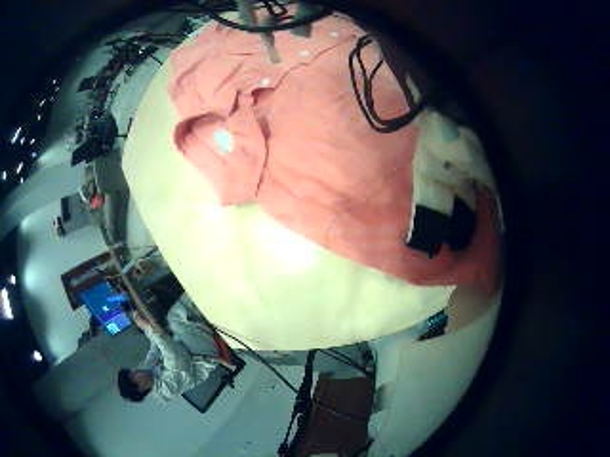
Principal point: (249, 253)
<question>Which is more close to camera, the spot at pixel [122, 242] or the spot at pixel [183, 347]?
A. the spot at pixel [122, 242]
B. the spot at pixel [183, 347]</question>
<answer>B</answer>
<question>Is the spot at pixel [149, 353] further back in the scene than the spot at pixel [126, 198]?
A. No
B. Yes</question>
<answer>A</answer>
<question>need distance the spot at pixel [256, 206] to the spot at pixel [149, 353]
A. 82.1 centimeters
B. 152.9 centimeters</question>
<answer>B</answer>
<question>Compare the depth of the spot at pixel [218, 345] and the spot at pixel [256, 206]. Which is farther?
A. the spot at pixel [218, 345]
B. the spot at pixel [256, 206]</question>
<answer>A</answer>
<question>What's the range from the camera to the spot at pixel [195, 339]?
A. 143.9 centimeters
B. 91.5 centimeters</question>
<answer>B</answer>
